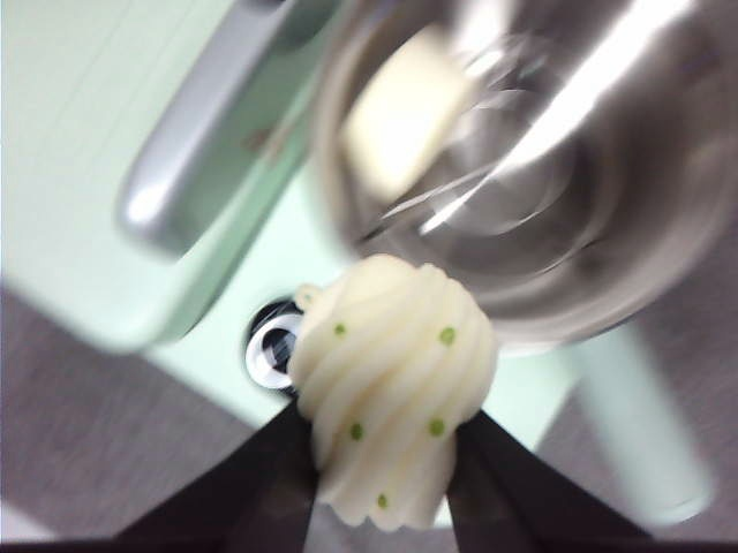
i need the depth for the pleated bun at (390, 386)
101 mm

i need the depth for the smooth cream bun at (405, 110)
197 mm

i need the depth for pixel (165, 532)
68 mm

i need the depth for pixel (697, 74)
185 mm

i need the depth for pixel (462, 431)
97 mm

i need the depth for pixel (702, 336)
314 mm

